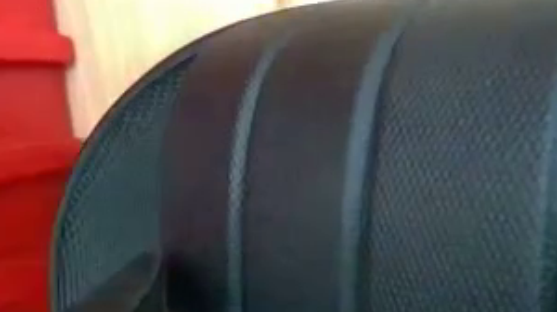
[request] What is the depth value of point (140, 106) (cm)?
[reply] 11.5
[request] Say how far the strap at pixel (400, 214) is from point (379, 268). Use cm.
[reply] 0.8
[request] How far from the camera would you say the strap at pixel (400, 214) is (cm)?
[reply] 7.9
[request] In this picture, how far from the camera is point (368, 36) (cm)?
[reply] 8.5
